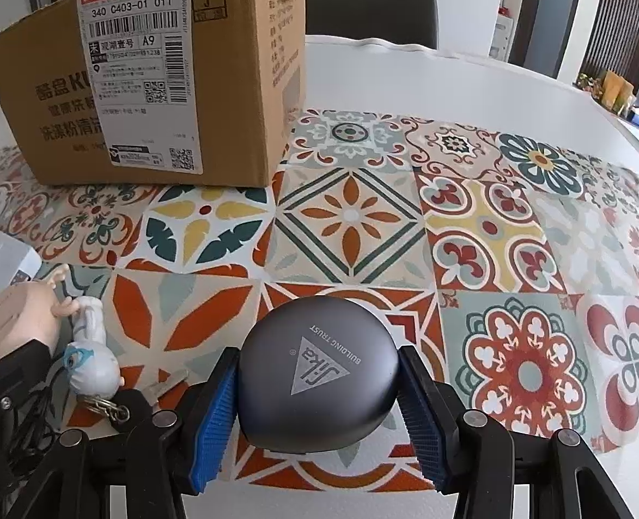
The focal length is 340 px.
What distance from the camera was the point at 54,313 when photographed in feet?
0.408

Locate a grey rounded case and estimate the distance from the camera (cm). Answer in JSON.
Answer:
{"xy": [320, 378], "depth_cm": 9.7}

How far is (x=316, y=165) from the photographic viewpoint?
23.4 cm

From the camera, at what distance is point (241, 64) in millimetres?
142

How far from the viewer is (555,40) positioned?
2.270 m

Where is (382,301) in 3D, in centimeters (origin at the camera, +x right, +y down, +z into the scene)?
(3.1, 2.1, 16.5)

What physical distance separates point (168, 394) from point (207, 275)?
67 millimetres

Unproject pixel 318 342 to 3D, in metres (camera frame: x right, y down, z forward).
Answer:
(0.000, 0.026, 0.103)

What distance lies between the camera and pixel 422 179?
0.227 m

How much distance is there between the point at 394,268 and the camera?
17.7cm

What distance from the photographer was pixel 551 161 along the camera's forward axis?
25.9 centimetres

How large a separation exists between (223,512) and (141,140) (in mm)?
206

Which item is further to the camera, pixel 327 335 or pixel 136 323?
pixel 136 323

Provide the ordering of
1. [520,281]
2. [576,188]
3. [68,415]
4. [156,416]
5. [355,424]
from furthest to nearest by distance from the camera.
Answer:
[576,188], [520,281], [68,415], [355,424], [156,416]

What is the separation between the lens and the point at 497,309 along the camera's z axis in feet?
0.528

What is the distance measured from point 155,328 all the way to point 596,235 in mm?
312

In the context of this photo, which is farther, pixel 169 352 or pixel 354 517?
pixel 169 352

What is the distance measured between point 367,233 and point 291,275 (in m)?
0.051
